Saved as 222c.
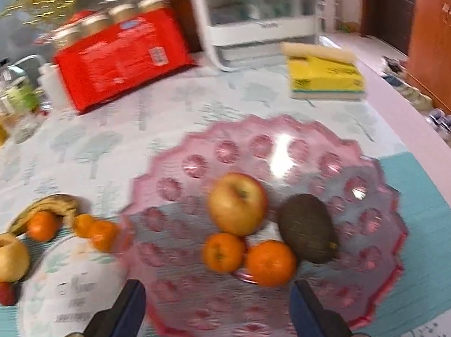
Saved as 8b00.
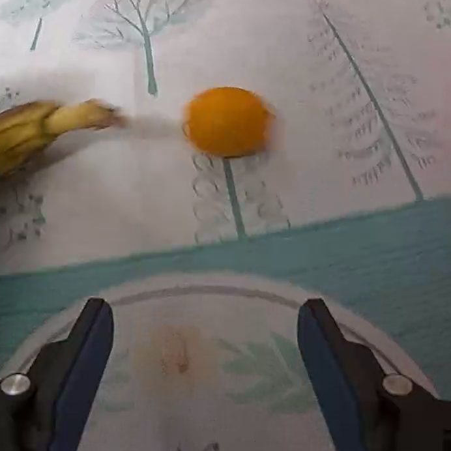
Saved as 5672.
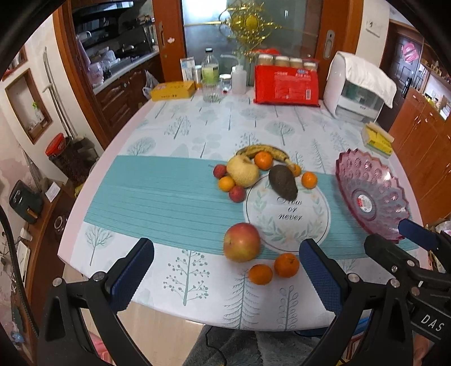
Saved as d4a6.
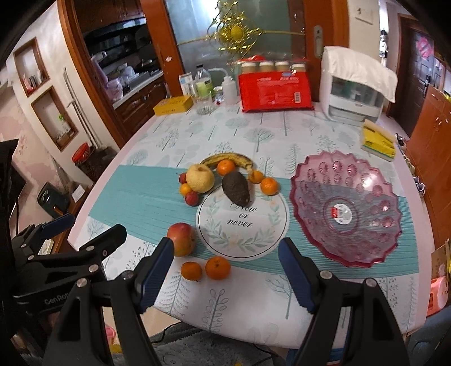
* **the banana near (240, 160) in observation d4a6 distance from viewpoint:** 43cm.
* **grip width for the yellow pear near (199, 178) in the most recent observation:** 6cm.
